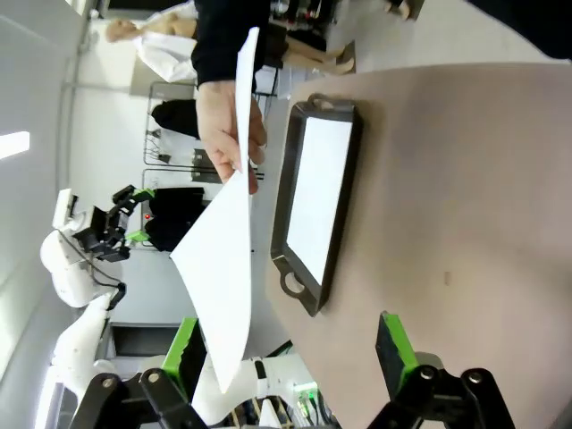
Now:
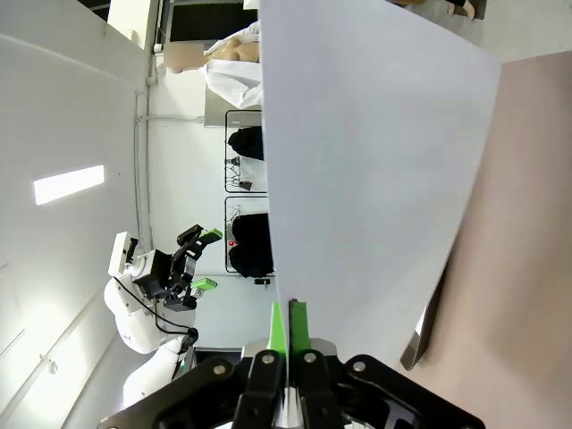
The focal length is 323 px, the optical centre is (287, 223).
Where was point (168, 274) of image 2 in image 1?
[104, 229]
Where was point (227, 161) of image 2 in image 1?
[148, 132]
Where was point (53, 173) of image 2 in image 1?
out of view
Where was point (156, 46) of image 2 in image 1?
[93, 12]
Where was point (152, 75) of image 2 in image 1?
[85, 42]
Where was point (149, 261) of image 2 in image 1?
[89, 216]
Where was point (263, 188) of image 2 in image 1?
[181, 162]
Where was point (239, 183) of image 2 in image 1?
[159, 156]
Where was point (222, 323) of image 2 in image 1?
[136, 296]
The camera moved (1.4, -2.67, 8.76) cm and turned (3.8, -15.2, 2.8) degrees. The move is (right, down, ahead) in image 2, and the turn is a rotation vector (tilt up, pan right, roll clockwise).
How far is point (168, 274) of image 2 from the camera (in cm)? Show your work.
Match in image 1: (104, 229)
Lens distortion: too large to triangulate
Depth by eye ≈ 52.8 cm
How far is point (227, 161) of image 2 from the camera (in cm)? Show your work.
Match in image 1: (148, 132)
Lens distortion: too large to triangulate
Depth by eye ≈ 422.1 cm
